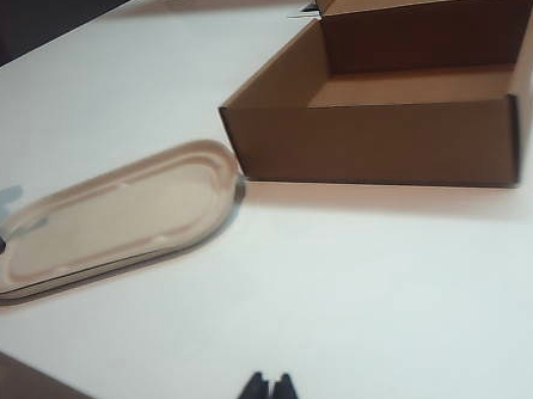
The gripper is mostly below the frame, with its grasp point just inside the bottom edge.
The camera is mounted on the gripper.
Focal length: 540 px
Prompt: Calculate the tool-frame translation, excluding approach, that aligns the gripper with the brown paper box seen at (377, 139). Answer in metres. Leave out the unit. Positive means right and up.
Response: +0.038, -0.076

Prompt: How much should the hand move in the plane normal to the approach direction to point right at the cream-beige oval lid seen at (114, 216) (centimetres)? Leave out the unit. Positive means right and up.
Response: -15.4, -15.2

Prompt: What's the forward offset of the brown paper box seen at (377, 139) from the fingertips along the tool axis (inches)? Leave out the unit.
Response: 9.9

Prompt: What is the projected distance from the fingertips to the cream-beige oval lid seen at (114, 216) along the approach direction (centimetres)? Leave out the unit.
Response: 27.0

